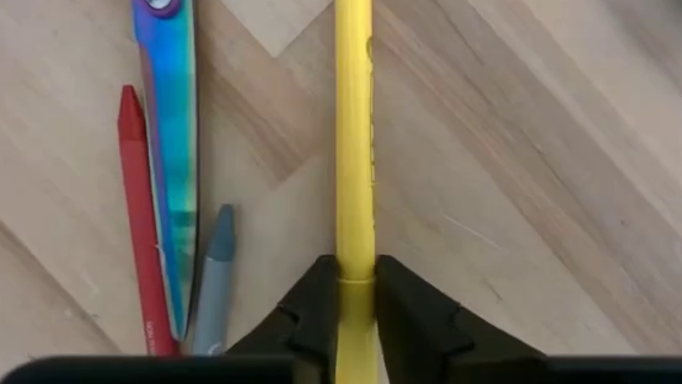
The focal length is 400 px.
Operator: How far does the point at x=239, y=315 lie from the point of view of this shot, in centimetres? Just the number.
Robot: 10.8
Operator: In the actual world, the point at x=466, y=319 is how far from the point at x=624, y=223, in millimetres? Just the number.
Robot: 61
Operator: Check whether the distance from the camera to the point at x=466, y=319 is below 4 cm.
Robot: No.
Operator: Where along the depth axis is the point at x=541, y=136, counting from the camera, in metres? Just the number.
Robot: 0.102
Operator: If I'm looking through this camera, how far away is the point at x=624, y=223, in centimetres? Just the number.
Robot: 10.3
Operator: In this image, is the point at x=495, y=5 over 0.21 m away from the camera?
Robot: No.
